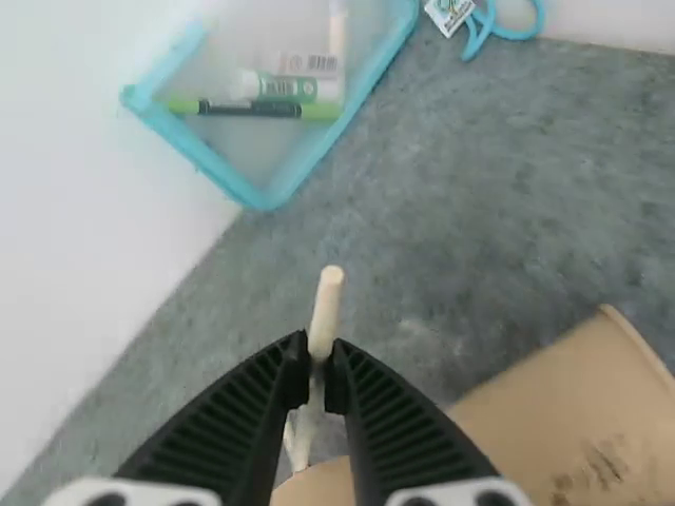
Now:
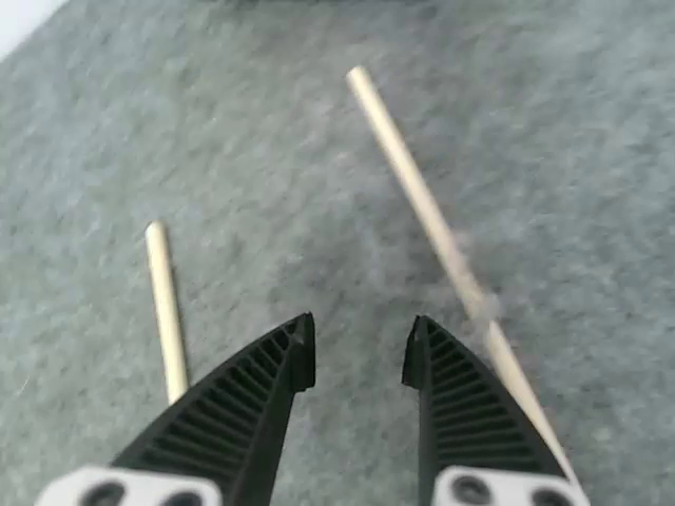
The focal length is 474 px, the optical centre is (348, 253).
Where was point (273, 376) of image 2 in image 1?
on the gripper
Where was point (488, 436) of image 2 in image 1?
on the gripper
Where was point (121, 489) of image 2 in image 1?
on the gripper
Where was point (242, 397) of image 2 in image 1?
on the gripper
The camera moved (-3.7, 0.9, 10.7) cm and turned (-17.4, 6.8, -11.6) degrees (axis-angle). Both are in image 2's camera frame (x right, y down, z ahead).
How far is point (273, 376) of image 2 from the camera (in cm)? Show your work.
In image 1: it moves with the camera, so can't triangulate
Estimated depth ≈ 10.8 cm
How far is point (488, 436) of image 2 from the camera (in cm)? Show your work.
In image 1: it moves with the camera, so can't triangulate
Estimated depth ≈ 8.9 cm
